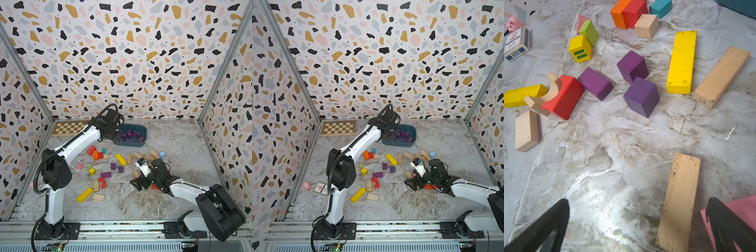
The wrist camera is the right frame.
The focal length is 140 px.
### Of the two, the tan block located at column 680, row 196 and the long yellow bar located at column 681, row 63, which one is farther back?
long yellow bar

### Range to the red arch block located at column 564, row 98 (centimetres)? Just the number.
20.7

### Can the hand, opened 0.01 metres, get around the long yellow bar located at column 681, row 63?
no

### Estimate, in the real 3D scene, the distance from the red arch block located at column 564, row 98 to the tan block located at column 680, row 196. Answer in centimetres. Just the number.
19.2

